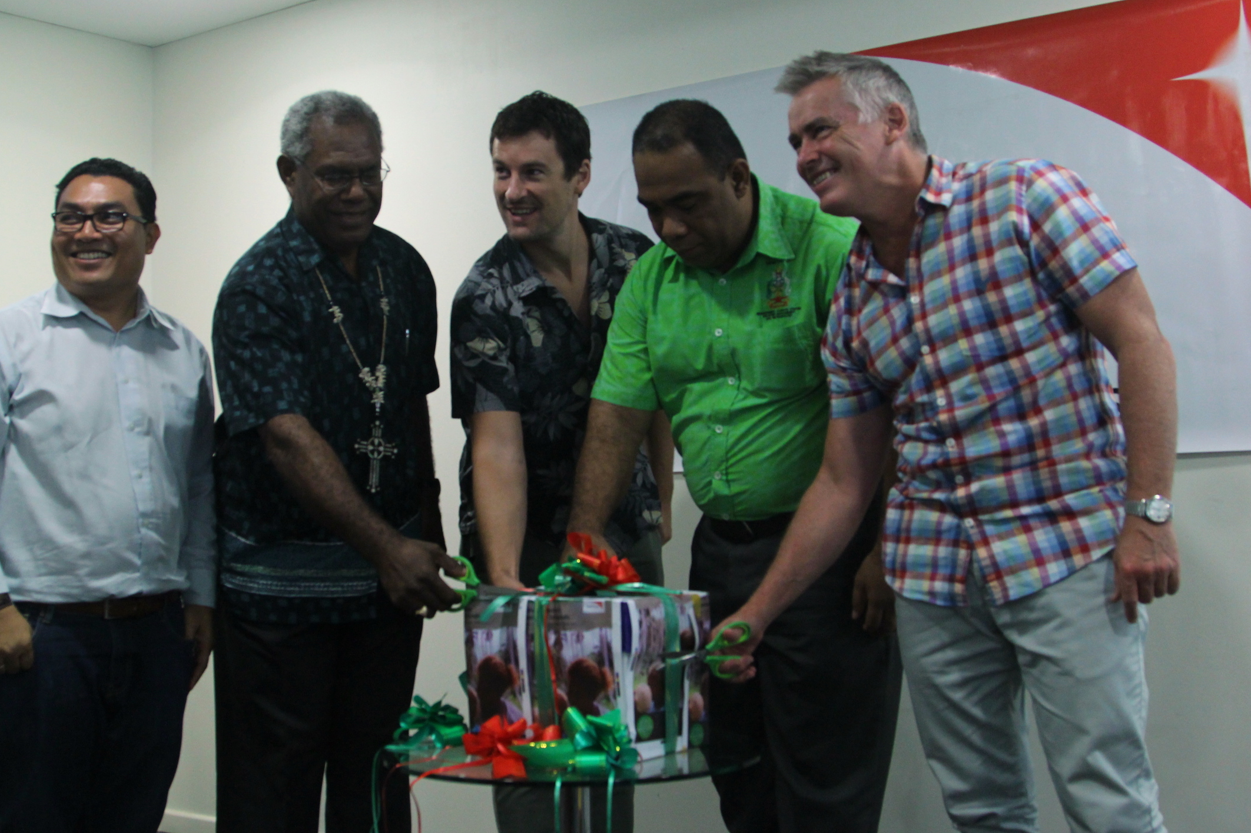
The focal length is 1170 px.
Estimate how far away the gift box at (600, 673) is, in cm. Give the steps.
Edge pixels: (464, 673), (707, 673)
Actual size ≈ 33.9 cm
Apparent size = 707 − 464 = 243 px
Depth = focal length × actual size / apparent size = 1170 × 33.9 / 243 = 163.2 cm
